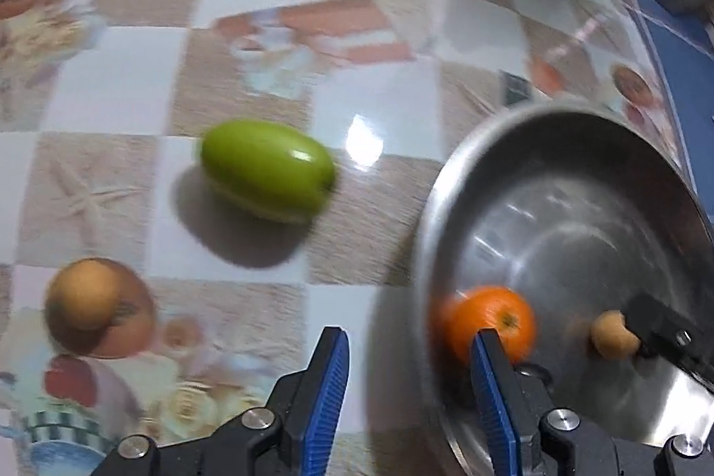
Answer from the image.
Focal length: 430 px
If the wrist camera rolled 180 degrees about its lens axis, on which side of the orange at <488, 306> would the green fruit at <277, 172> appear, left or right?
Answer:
right
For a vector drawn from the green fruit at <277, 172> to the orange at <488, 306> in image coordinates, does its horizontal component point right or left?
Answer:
right
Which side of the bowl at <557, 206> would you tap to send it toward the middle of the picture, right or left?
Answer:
right
